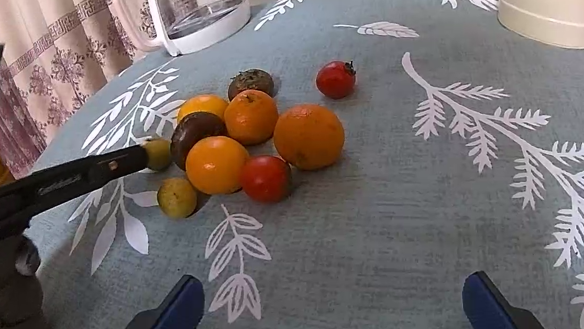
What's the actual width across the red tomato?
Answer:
About 29 millimetres, judging by the image.
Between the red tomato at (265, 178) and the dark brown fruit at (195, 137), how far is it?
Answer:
The distance is about 65 millimetres.
